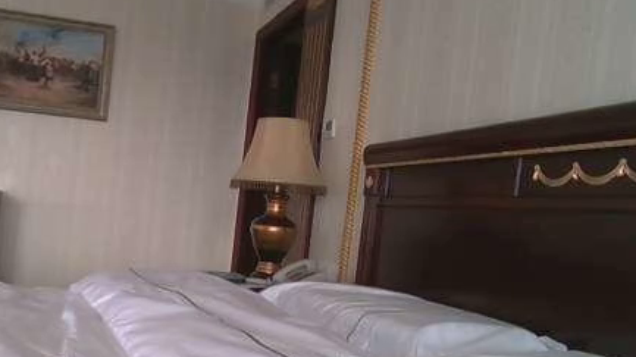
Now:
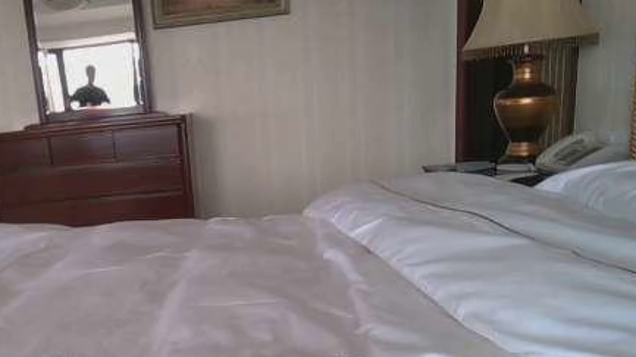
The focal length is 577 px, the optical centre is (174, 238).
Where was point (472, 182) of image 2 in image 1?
[205, 279]
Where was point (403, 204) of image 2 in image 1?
[139, 284]
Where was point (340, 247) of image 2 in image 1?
[75, 310]
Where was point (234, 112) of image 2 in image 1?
[42, 198]
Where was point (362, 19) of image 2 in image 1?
[167, 141]
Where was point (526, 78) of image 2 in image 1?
[275, 211]
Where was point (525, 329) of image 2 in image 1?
out of view
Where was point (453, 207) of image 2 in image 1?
[171, 289]
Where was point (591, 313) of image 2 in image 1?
[202, 352]
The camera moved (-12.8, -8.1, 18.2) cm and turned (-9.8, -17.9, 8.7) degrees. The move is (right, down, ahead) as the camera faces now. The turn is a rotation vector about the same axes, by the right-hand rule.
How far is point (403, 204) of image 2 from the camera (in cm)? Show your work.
Match in image 1: (139, 284)
Lens distortion: small
Without the rotation = (139, 284) rotated by (9.8, 17.9, -8.7) degrees = (322, 175)
Parallax in x = 322 − 403 = -81 px
Pixels from centre = 322 − 174 = 148 px
Depth = (focal length × move right − pixels from centre × move ahead) ÷ parallax = (577 × (-12.8) − 148 × 18.2) ÷ (-81) = (-7385.6 − 2693.6) ÷ (-81) = -10079.2 ÷ (-81) = 124.4 cm
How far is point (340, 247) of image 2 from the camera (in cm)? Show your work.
Match in image 1: (75, 310)
Lens distortion: small
Without the rotation = (75, 310) rotated by (9.8, 17.9, -8.7) degrees = (261, 211)
Parallax in x = 261 − 340 = -79 px
Pixels from centre = 261 − 174 = 87 px
Depth = (focal length × move right − pixels from centre × move ahead) ÷ parallax = (577 × (-12.8) − 87 × 18.2) ÷ (-79) = (-7385.6 − 1583.4) ÷ (-79) = -8969 ÷ (-79) = 113.5 cm
